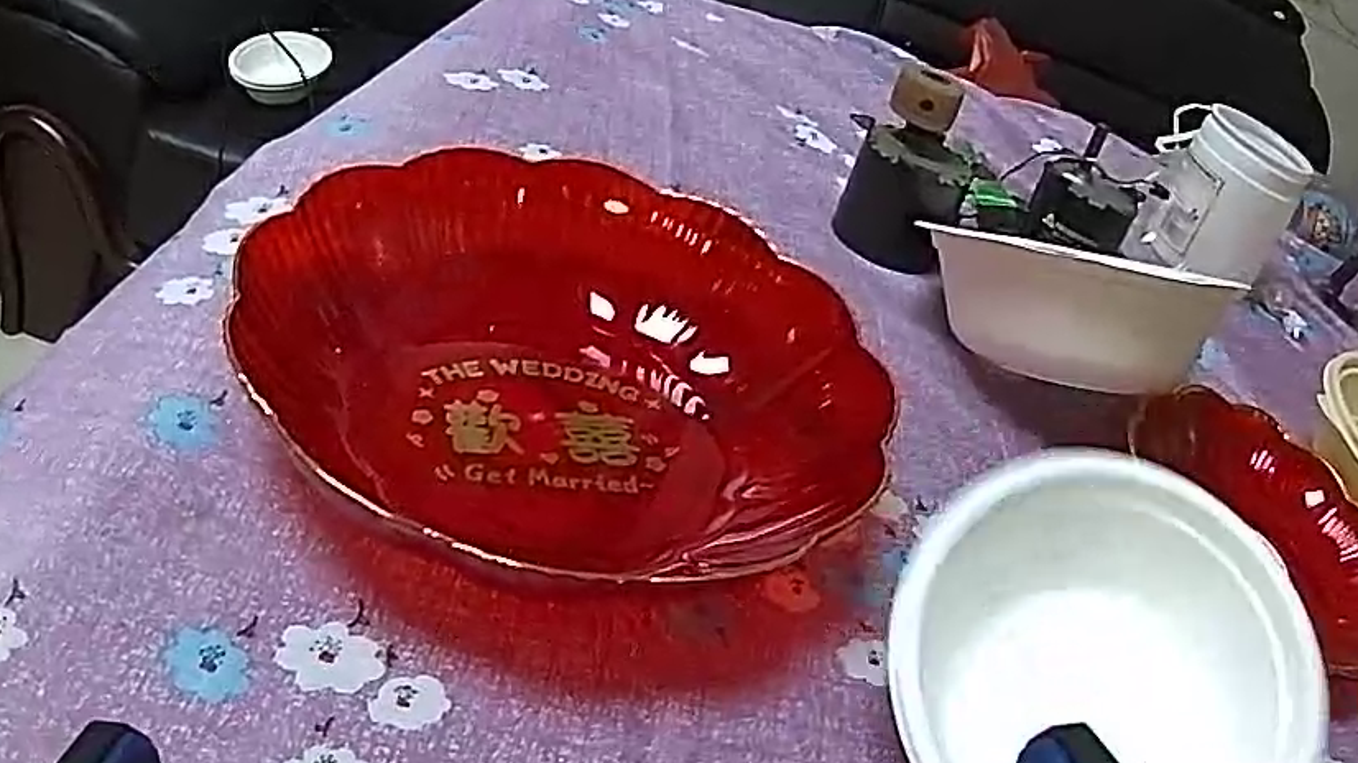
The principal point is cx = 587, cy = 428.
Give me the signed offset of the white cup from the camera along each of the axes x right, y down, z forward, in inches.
(15.6, -6.2, 20.7)
